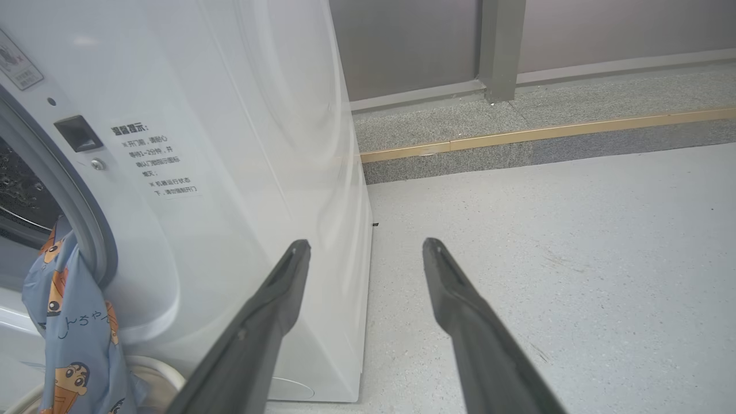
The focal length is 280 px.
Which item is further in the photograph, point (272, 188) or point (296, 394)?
point (296, 394)

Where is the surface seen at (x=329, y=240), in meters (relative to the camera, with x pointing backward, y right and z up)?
(-0.382, -0.048, -0.047)

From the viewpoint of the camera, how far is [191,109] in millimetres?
158

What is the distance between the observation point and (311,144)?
344 mm

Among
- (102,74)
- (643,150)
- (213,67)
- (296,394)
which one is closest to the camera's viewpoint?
(102,74)

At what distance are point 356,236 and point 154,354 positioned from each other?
34.9cm

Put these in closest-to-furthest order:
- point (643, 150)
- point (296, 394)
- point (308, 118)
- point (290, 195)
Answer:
1. point (290, 195)
2. point (308, 118)
3. point (296, 394)
4. point (643, 150)

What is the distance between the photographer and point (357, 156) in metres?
0.653

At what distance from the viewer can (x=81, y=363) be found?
28.0 cm

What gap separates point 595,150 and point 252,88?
3.364ft

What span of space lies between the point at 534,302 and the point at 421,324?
225mm

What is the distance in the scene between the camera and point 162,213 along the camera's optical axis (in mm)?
201

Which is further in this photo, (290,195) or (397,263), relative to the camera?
(397,263)

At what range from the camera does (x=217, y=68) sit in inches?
6.97

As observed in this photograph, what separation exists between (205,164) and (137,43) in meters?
0.069

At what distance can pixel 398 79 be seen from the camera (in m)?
1.090

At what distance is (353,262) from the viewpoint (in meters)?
0.514

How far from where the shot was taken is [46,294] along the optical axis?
10.82 inches

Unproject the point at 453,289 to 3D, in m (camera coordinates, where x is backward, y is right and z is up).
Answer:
(-0.088, 0.027, -0.026)

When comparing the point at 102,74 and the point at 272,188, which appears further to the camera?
the point at 272,188

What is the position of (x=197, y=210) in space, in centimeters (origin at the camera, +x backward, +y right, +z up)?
(-19.8, -11.7, -0.3)

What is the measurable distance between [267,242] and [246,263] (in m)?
0.027

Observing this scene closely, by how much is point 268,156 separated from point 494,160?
2.758ft
